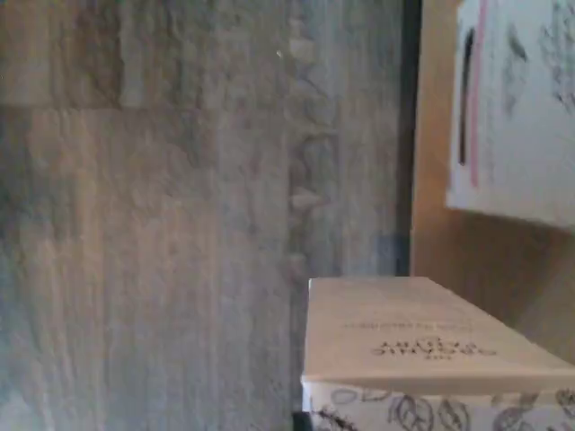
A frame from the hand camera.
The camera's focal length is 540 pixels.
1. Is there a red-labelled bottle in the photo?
No, there is no red-labelled bottle in view.
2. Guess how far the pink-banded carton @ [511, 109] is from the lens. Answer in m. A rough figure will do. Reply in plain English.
The camera is separated from the pink-banded carton @ [511, 109] by 0.23 metres.
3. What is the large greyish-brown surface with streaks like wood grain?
It is a wood-look floor.
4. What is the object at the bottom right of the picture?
It is a box with a plain tan face and a patterned side.
